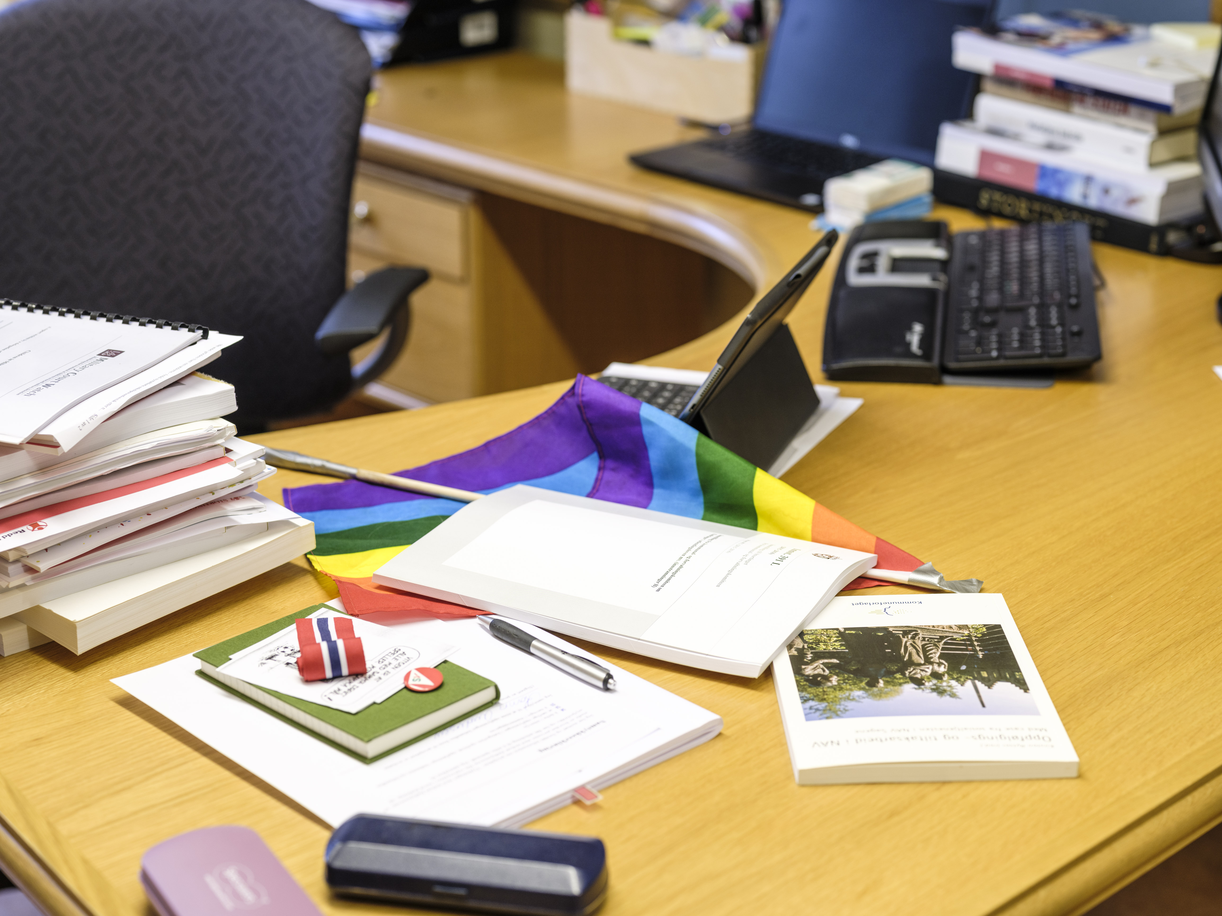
Prompt: How long is the small card with drawing at column 339, row 690 in actual size in cm?
Response: 13.8

Prompt: How long is the green notebook at column 367, row 722 in reality in cm?
Response: 17.1

Prompt: Distance between the green notebook at column 367, row 722 and the wooden storage box at column 658, row 75 please
(Unit: cm)
Response: 163.4

